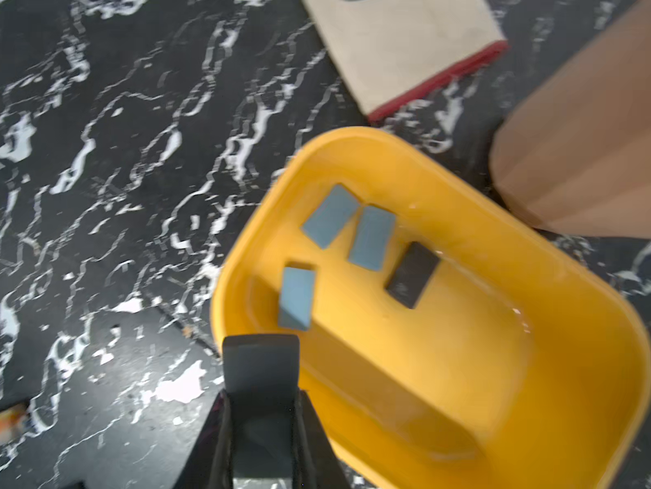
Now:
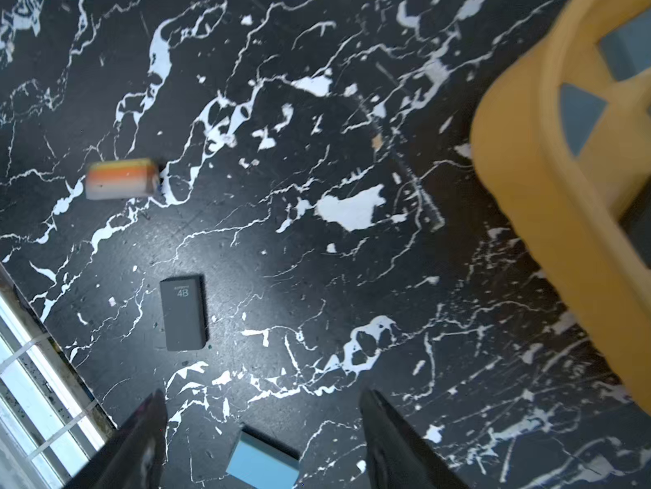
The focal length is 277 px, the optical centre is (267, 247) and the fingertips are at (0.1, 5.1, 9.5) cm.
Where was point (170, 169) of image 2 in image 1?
[35, 403]
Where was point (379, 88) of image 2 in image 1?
[176, 294]
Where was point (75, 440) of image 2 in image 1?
out of view
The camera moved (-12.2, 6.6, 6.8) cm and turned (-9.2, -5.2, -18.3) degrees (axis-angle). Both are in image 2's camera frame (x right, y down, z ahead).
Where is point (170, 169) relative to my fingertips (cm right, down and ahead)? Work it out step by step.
Same point in image 1: (35, 403)
Lens distortion: small
Without the rotation = (35, 403) rotated by (9.2, 5.2, 18.3) degrees = (59, 276)
Disparity in x = 59 - 170 = -111 px
Pixels from centre = 59 - 267 = -208 px
Depth = (focal length × move right - pixels from centre × move ahead) / disparity = (277 × (-12.2) - (-208) × 6.8) / (-111) = (-3379.4 - (-1414.4)) / (-111) = -1965 / (-111) = 17.7 cm
Right of the camera ≈ -6.2 cm
Down from the camera ≈ -4.6 cm
Offset = (right, down, depth) - fingertips = (-6.2, -4.6, 17.7) - (0.1, 5.1, 9.5) = (-6.3, -9.7, 8.2) cm
Between the fingers? no
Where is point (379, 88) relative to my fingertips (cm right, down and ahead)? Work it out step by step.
Same point in image 1: (176, 294)
Lens distortion: small
Without the rotation = (176, 294) rotated by (9.2, 5.2, 18.3) degrees = (200, 223)
Disparity in x = 200 - 379 = -179 px
Pixels from centre = 200 - 267 = -67 px
Depth = (focal length × move right - pixels from centre × move ahead) / disparity = (277 × (-12.2) - (-67) × 6.8) / (-179) = (-3379.4 - (-455.6)) / (-179) = -2923.8 / (-179) = 16.3 cm
Right of the camera ≈ 6.7 cm
Down from the camera ≈ -8.7 cm
Offset = (right, down, depth) - fingertips = (6.7, -8.7, 16.3) - (0.1, 5.1, 9.5) = (6.6, -13.8, 6.8) cm
Between the fingers? no
